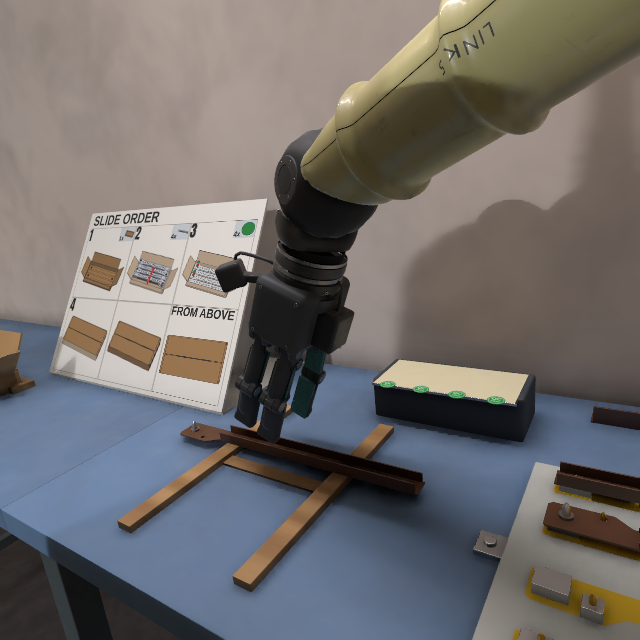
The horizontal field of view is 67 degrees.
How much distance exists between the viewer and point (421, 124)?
0.268 meters

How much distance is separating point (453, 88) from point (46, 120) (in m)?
1.026

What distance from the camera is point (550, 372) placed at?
59.6 centimetres

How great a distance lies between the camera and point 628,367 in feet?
1.798

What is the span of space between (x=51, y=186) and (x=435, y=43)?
1.046 metres

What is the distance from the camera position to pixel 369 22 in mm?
594

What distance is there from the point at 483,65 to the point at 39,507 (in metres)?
0.532

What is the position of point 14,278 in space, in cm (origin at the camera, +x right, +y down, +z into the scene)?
(-79.5, -10.8, 126.4)

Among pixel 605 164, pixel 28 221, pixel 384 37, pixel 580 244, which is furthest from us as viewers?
pixel 28 221

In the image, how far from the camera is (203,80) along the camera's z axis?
75.4 cm

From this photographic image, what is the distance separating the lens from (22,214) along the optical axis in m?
1.153

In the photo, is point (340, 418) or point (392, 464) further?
point (340, 418)

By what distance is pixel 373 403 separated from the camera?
627mm

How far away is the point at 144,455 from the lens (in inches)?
21.97

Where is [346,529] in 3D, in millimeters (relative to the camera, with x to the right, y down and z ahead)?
(22, 176, 407)

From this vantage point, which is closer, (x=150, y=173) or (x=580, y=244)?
(x=580, y=244)

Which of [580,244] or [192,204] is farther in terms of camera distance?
[192,204]

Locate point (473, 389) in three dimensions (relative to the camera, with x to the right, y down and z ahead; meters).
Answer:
(0.165, 0.075, 0.523)

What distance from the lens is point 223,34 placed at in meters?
0.711

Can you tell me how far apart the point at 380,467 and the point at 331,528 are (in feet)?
0.263

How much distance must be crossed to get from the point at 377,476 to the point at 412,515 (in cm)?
4.6

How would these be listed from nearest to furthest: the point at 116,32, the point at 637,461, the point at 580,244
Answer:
the point at 637,461 < the point at 580,244 < the point at 116,32

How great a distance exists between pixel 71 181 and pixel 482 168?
0.842 meters
